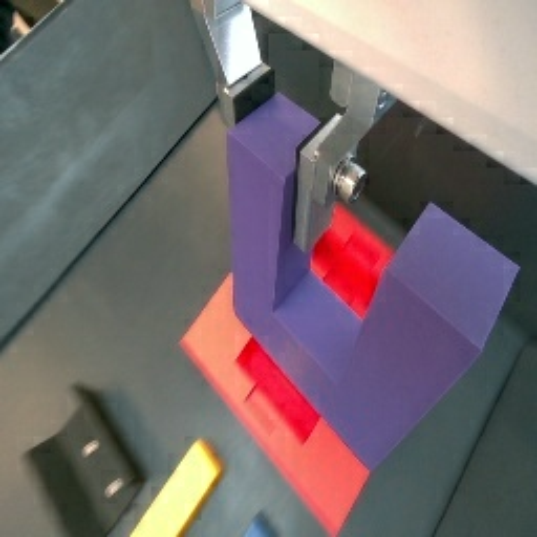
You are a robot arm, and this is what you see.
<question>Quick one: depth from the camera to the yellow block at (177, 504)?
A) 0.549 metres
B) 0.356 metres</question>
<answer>B) 0.356 metres</answer>
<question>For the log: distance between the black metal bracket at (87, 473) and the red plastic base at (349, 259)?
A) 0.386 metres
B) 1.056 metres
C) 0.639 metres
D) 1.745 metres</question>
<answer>A) 0.386 metres</answer>
